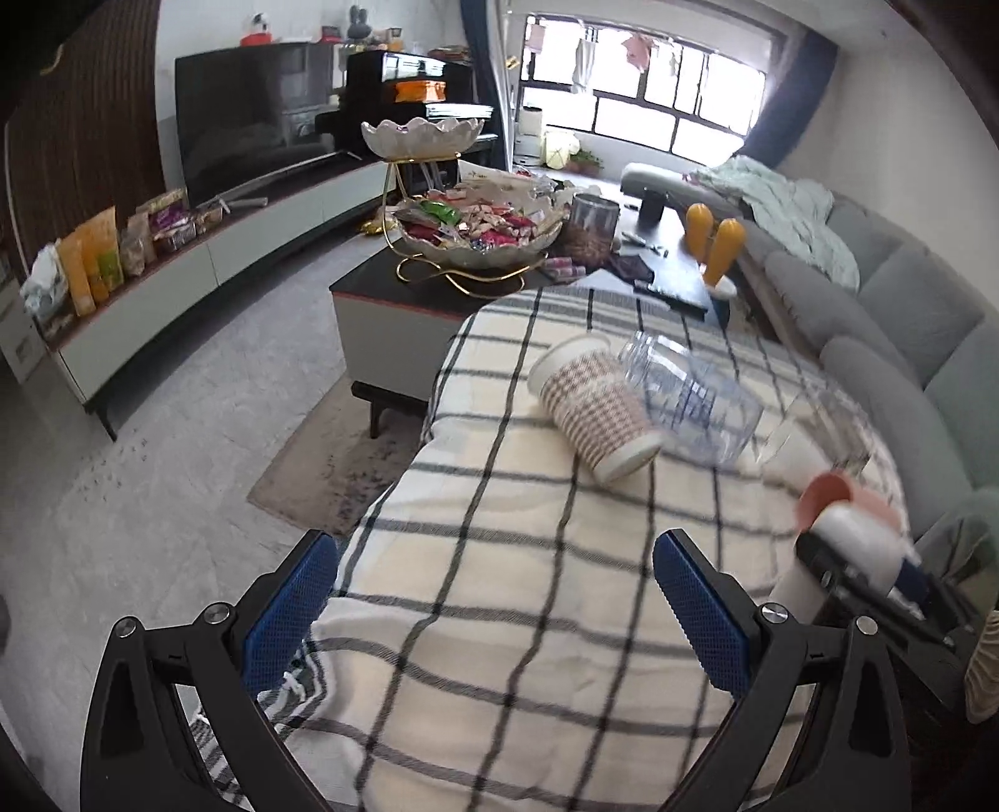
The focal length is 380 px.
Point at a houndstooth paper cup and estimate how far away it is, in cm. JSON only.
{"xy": [577, 379], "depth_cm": 25.1}
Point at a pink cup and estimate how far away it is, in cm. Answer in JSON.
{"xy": [816, 503], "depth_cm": 23.4}
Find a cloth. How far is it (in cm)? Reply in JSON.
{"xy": [497, 652], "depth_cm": 18.3}
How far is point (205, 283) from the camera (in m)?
1.01
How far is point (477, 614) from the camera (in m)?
0.20
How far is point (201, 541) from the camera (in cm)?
65.7
